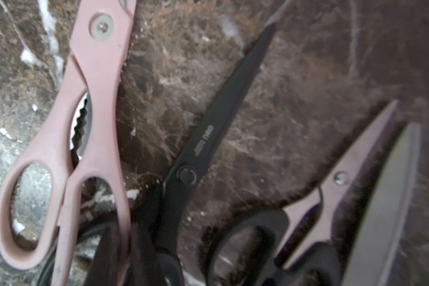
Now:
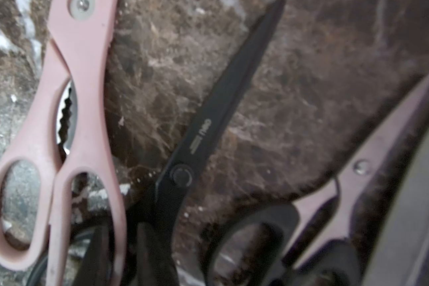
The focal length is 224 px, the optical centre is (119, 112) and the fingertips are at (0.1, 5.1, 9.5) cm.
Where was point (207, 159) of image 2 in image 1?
[209, 167]
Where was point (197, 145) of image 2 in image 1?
[201, 149]
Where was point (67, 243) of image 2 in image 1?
[75, 242]
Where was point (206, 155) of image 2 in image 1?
[208, 159]
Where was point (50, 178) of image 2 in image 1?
[62, 181]
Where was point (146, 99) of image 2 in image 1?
[156, 113]
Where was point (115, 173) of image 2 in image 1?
[124, 178]
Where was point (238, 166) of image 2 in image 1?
[236, 175]
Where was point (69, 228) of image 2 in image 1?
[77, 229]
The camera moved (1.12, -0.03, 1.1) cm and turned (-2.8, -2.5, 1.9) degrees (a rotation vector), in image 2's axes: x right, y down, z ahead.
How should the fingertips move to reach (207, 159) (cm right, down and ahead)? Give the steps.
In image 1: (209, 167)
Lens distortion: small
Without the rotation = (209, 167) rotated by (2.8, 2.5, -1.9) degrees = (221, 153)
Parallax in x = 221 − 207 = 14 px
Pixels from centre = 221 − 119 = 102 px
Depth = (focal length × move right − pixels from centre × move ahead) / parallax = (224 × 1.12 − 102 × 1.1) / 14 = (250.88 − 112.2) / 14 = 138.68 / 14 = 9.9 cm
Right of the camera = (x − centre x) × depth / focal length = (207 − 119) × 9.9 / 224 = 3.9 cm
Down from the camera = (y − centre y) × depth / focal length = (159 − 112) × 9.9 / 224 = 2.1 cm
Offset = (right, down, depth) − fingertips = (3.9, 2.1, 9.9) − (0.1, 5.1, 9.5) = (3.8, -3.0, 0.4) cm
Between the fingers? no
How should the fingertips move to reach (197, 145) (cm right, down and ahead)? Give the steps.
In image 1: (201, 149)
Lens distortion: small
Without the rotation = (201, 149) rotated by (2.8, 2.5, -1.9) degrees = (213, 135)
Parallax in x = 213 − 197 = 16 px
Pixels from centre = 213 − 119 = 94 px
Depth = (focal length × move right − pixels from centre × move ahead) / parallax = (224 × 1.12 − 94 × 1.1) / 16 = (250.88 − 103.4) / 16 = 147.48 / 16 = 9.2 cm
Right of the camera = (x − centre x) × depth / focal length = (197 − 119) × 9.2 / 224 = 3.2 cm
Down from the camera = (y − centre y) × depth / focal length = (145 − 112) × 9.2 / 224 = 1.4 cm
Offset = (right, down, depth) − fingertips = (3.2, 1.4, 9.2) − (0.1, 5.1, 9.5) = (3.1, -3.7, -0.3) cm
Between the fingers? no
